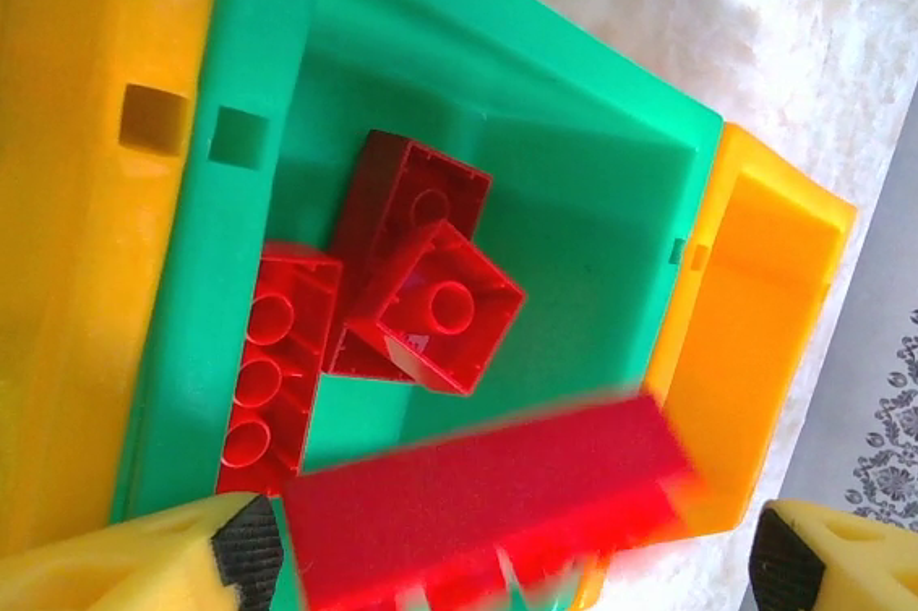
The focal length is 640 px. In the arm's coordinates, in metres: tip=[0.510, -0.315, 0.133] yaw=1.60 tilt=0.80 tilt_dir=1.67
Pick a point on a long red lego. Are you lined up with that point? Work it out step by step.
Long red lego: pixel (487, 525)
Where the gripper would land if lowered vertically: (484, 507)
Gap right in the picture ≈ 0.000 m
Gap up in the picture ≈ -0.002 m
Picture right, in the arm's axes = (cos(yaw), sin(yaw)) = (cos(1.60), sin(1.60)) = (-0.029, 1.000)
Picture up, in the arm's axes = (-sin(yaw), cos(yaw)) = (-1.000, -0.029)
Move = gap right · picture right + gap up · picture up = 0.000 · (-0.029, 1.000) + (-0.002) · (-1.000, -0.029) = (0.002, 0.000) m
Target = tip + move = (0.510, -0.315) + (0.002, 0.000) = (0.512, -0.315) m
Distance to move = √(0.002² + 0.000²) = 0.002 m
Lined up (within 0.02 m)? 0.002 < 0.02, so yes
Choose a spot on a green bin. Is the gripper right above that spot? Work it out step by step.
Green bin: pixel (584, 258)
Where the gripper would land if lowered vertically: (484, 507)
Gap right in the picture ≈ 0.076 m
Gap up in the picture ≈ 0.011 m
Picture right, in the arm's axes = (cos(yaw), sin(yaw)) = (cos(1.60), sin(1.60)) = (-0.029, 1.000)
Picture up, in the arm's axes = (-sin(yaw), cos(yaw)) = (-1.000, -0.029)
Move = gap right · picture right + gap up · picture up = 0.076 · (-0.029, 1.000) + 0.011 · (-1.000, -0.029) = (-0.013, 0.076) m
Target = tip + move = (0.510, -0.315) + (-0.013, 0.076) = (0.497, -0.239) m
Distance to move = √((-0.013)² + 0.076²) = 0.077 m
Lined up (within 0.02 m)? 0.077 ≥ 0.02, so no
